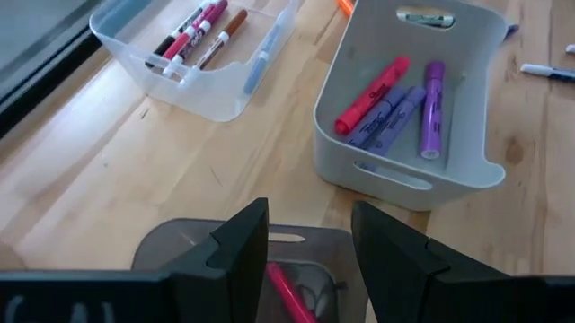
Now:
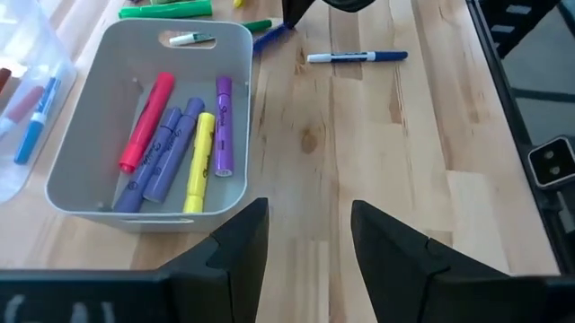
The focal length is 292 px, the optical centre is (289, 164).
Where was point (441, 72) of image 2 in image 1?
out of view
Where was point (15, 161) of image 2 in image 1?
[244, 89]
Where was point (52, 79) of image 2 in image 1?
[277, 26]
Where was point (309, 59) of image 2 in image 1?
[524, 69]
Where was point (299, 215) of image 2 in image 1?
[498, 224]
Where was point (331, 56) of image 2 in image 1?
[552, 71]
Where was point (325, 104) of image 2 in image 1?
[537, 119]
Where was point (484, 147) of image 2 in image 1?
out of view
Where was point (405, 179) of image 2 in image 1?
out of view
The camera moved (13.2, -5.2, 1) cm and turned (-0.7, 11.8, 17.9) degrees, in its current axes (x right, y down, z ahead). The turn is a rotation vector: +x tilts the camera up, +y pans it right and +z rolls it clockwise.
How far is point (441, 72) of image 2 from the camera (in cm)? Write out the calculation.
Match in image 1: out of view, so can't triangulate
Depth ≈ 39.7 cm
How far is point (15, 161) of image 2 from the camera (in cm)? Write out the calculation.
Match in image 1: (244, 89)
Lens distortion: small
Corrected for the turn = (244, 89) rotated by (0.7, -11.8, -17.9) degrees = (157, 109)
Parallax in x = 157 − 15 = 142 px
Pixels from centre = 157 − 289 = -132 px
Depth = (focal length × move right − pixels from centre × move ahead) ÷ parallax = (292 × 13.2 − (-132) × 1) ÷ 142 = (3854.4 − (-132)) ÷ 142 = 3986.4 ÷ 142 = 28.1 cm
